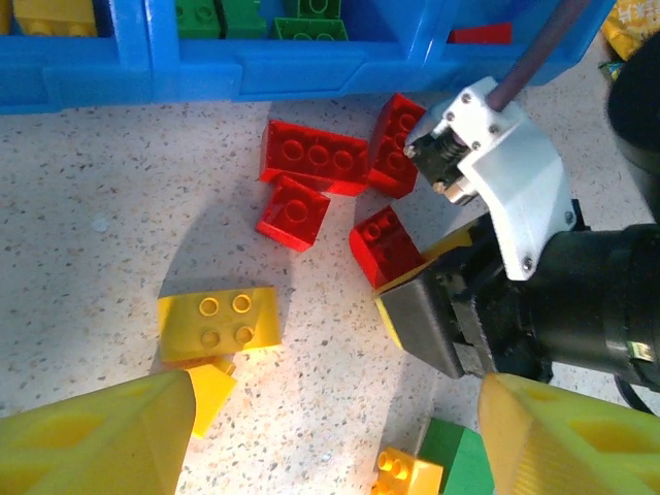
Question: Which half of the photo would you search to find the yellow lego at (221, 322), left or right? Return JSON.
Answer: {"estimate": "left"}

Question: Suppose the picture is shown in a mirror. Does the yellow lego at (221, 322) then appear on the right? Return JSON.
Answer: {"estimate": "yes"}

